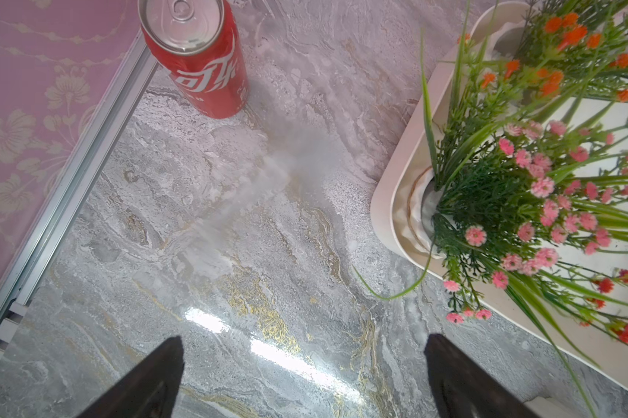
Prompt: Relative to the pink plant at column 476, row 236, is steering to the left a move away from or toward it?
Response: away from

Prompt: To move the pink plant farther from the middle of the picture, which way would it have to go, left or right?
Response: right

